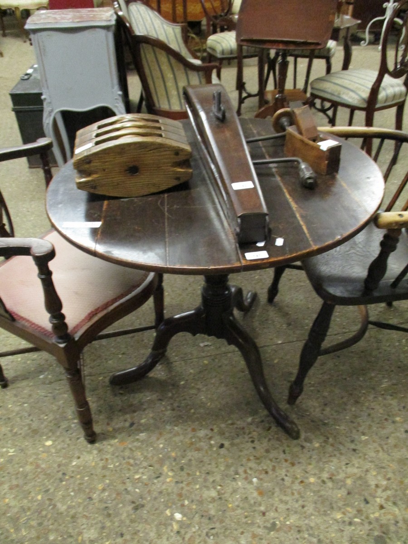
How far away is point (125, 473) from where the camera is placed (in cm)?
134

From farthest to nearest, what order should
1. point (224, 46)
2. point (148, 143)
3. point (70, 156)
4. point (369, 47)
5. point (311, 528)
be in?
point (369, 47), point (224, 46), point (70, 156), point (311, 528), point (148, 143)

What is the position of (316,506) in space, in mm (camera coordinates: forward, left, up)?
(1258, -335, -698)

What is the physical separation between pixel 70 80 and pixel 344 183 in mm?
1877

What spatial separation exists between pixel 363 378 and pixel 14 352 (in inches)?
51.0

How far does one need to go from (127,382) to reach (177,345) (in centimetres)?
28

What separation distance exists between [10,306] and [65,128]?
6.65ft

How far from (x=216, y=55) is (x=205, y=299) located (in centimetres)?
293

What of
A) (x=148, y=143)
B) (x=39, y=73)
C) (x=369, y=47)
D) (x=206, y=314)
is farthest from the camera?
(x=369, y=47)

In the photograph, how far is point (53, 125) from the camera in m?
2.79

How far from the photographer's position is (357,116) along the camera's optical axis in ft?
12.3

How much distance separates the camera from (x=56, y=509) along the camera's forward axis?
126 centimetres

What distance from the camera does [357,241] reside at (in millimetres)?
1421

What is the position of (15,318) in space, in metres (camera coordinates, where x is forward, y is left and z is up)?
(1.21, 0.54, -0.13)

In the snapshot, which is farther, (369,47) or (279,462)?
(369,47)

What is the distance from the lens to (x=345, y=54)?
3258 mm

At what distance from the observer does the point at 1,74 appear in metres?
4.88

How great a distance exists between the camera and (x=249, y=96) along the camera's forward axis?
3795 mm

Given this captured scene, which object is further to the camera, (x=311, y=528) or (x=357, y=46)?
(x=357, y=46)

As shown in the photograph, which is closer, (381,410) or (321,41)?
(381,410)

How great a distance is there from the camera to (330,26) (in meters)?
2.30

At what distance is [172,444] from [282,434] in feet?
1.24

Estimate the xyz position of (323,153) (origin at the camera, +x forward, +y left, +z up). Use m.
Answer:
(1.11, -0.31, 0.31)
